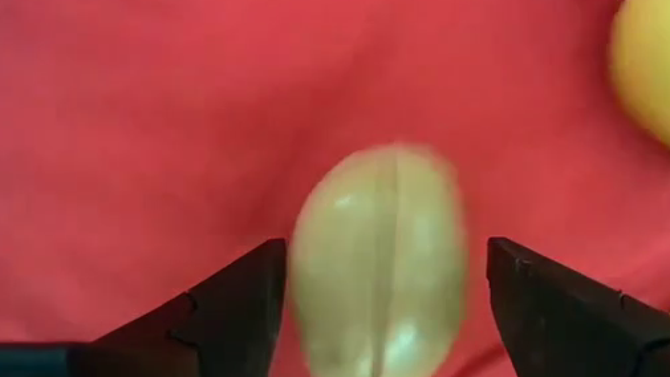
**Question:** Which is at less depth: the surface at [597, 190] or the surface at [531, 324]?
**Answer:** The nearer one is the surface at [531, 324].

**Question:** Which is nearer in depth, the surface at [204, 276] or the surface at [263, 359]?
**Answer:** The surface at [204, 276].

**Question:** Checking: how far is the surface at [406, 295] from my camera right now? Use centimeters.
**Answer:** About 9.1 cm from the camera.

